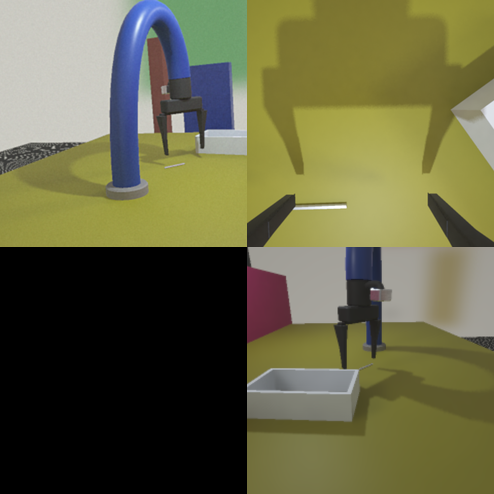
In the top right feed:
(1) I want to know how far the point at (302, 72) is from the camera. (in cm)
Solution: 18.2 centimetres, roughly.
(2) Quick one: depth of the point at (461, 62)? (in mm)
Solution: Close to 180 millimetres.
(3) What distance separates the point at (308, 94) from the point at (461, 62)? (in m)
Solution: Best guess: 0.143 metres.
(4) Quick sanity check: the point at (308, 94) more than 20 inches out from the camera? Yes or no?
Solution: no
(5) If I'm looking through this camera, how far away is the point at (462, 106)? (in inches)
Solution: About 6.6 inches from the camera.
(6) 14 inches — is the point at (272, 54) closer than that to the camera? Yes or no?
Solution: yes
